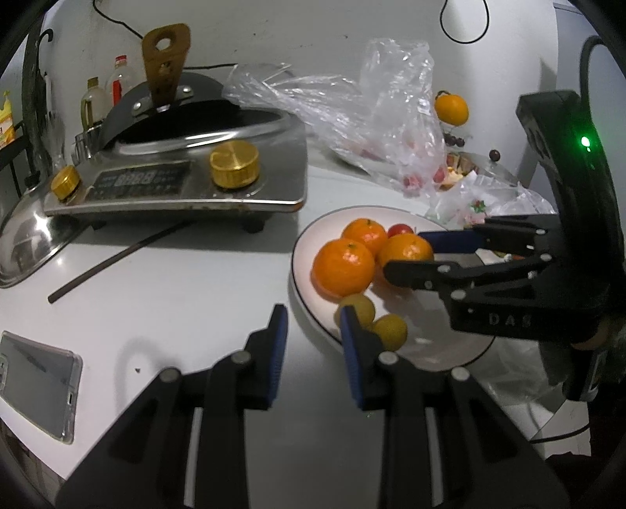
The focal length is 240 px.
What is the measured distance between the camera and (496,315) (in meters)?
0.076

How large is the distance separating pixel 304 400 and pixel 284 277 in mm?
104

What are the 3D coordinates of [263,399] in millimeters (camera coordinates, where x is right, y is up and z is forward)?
(-16, -48, 67)

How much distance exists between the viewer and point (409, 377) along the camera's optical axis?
0.214ft

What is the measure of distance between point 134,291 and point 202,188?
0.109 metres

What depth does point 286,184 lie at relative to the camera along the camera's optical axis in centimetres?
18.1

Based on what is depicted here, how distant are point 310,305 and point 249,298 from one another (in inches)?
2.37

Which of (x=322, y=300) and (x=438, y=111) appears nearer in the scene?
(x=322, y=300)

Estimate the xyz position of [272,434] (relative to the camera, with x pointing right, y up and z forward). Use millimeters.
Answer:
(-22, -102, 105)

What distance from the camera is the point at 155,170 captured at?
0.181 meters

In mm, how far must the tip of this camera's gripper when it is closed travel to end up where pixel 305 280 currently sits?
37

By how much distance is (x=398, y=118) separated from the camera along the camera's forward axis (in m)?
0.305

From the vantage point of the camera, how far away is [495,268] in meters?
0.095

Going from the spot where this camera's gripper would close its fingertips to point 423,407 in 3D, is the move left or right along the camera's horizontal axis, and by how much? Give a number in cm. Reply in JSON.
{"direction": "right", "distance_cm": 3.2}

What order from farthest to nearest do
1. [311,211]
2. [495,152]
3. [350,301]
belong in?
1. [495,152]
2. [311,211]
3. [350,301]

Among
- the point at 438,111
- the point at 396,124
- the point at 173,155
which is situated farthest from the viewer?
the point at 438,111

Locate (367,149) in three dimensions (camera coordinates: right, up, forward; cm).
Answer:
(9.1, 16.6, 35.4)

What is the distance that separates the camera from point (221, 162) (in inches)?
6.09

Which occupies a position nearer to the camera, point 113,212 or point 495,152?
point 113,212

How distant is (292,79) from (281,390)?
48.0cm

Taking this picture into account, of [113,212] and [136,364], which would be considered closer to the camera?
[136,364]

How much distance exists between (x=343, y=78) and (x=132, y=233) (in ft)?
1.473

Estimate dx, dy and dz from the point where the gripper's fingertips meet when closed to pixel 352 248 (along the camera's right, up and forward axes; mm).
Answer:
(28, 38, 31)

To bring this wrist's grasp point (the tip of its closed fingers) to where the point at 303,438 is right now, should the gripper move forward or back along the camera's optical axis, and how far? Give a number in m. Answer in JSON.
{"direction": "back", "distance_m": 0.026}

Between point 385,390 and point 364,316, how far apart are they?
0.252ft

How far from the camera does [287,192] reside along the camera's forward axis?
17.6 cm

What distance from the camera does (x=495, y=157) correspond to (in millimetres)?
380
